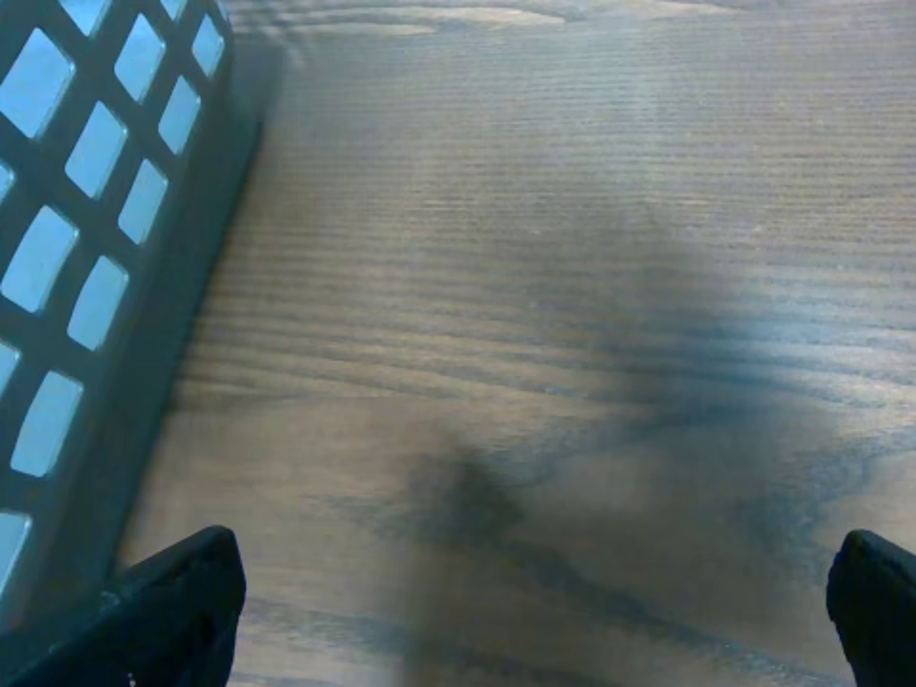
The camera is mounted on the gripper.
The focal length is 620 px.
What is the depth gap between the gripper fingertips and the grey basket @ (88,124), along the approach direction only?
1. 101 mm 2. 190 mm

1.

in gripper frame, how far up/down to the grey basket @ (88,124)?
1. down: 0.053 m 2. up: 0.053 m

2.

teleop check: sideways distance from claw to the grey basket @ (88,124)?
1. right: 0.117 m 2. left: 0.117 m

2.

